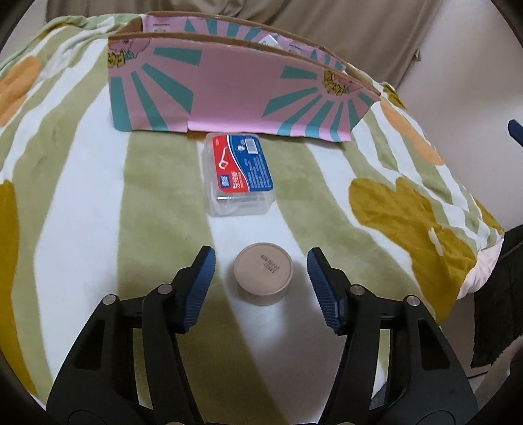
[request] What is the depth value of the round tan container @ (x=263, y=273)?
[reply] 11 cm
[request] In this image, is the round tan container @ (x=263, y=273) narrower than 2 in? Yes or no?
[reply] yes
